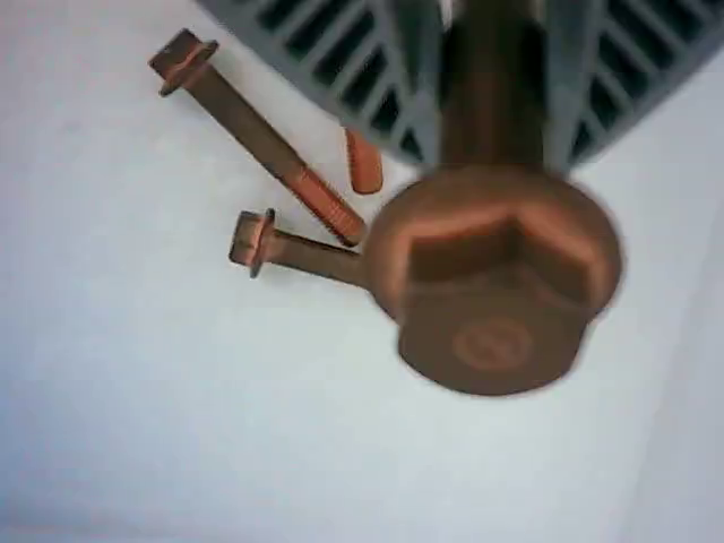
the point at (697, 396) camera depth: 293mm
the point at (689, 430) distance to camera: 287mm
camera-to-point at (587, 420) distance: 293mm
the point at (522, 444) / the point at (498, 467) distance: 19mm
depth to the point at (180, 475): 298mm
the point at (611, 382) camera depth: 298mm
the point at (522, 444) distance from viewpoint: 292mm
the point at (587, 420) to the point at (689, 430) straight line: 55mm
